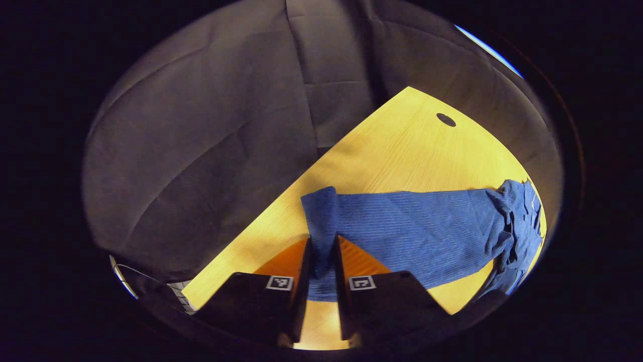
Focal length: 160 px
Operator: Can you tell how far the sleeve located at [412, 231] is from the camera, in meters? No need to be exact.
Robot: about 0.15 m
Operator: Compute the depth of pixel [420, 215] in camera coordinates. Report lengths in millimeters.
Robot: about 157 mm
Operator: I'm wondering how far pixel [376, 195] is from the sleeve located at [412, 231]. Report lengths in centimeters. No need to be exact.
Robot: about 6 cm
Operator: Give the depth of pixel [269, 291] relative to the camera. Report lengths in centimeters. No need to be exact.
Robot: about 6 cm
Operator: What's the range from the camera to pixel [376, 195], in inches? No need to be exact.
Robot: about 7 in
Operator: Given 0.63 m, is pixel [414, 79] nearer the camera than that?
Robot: yes
